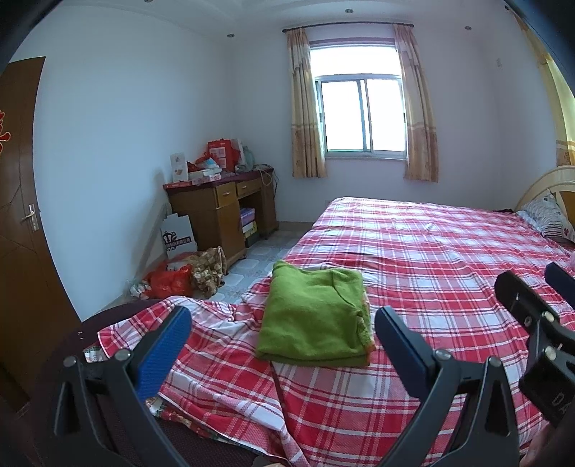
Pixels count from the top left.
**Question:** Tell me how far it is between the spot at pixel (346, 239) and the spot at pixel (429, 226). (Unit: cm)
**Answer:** 46.5 cm

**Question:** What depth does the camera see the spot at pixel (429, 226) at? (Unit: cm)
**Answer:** 85.8 cm

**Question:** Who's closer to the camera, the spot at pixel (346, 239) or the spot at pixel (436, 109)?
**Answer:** The spot at pixel (346, 239)

